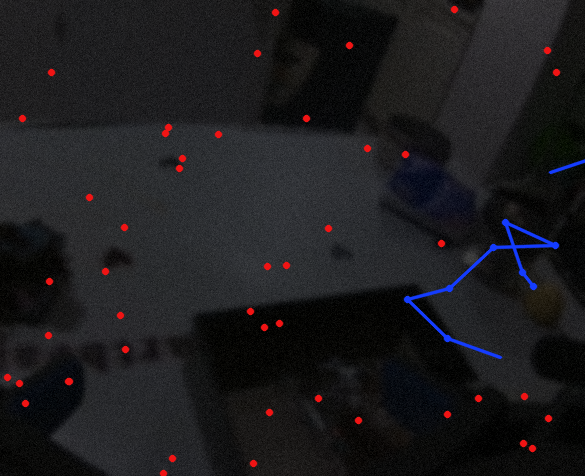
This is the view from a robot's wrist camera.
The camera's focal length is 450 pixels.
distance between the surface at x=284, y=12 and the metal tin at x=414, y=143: 737 mm
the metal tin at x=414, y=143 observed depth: 624 mm
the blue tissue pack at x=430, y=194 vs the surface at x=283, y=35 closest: the blue tissue pack at x=430, y=194
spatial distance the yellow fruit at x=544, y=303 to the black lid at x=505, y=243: 97 mm
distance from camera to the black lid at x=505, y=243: 492 mm
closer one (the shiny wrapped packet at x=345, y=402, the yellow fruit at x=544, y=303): the shiny wrapped packet
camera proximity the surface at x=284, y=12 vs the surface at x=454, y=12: the surface at x=284, y=12
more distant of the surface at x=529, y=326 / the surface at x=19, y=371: the surface at x=529, y=326
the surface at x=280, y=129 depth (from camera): 660 mm
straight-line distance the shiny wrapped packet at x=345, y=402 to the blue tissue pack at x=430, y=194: 316 mm
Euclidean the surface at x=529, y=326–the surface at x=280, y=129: 445 mm
